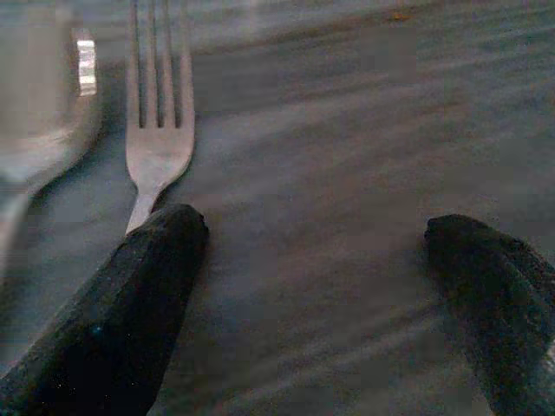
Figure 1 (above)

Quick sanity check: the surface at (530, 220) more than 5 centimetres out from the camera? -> yes
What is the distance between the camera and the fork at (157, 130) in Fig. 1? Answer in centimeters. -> 12.1
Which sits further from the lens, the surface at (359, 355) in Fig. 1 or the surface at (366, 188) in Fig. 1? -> surface at (366, 188) in Fig. 1
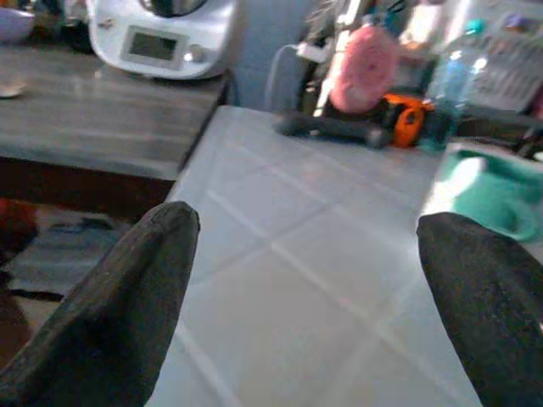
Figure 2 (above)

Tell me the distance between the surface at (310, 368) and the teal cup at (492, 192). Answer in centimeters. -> 18.2
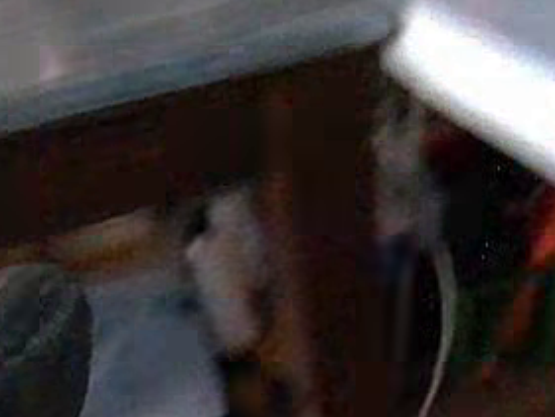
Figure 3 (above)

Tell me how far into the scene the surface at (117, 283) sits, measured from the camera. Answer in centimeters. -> 95.3
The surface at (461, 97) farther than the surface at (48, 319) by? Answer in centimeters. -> 29.4
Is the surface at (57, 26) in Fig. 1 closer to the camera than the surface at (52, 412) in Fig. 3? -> no
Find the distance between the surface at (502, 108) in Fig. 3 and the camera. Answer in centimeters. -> 34.9
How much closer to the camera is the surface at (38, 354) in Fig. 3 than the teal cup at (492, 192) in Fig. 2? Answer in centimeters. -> 16.6
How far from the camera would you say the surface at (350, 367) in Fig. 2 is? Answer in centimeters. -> 18.2
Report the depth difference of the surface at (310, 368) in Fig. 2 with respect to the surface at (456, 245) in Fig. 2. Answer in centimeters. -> 9.6
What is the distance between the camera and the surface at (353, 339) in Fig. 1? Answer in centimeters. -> 8.7
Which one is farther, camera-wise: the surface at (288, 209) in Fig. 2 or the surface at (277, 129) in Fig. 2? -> surface at (277, 129) in Fig. 2
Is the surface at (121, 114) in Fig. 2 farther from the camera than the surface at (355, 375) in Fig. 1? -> yes
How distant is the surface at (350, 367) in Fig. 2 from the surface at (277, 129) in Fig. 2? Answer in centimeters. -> 41.6
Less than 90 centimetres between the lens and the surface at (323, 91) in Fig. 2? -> yes
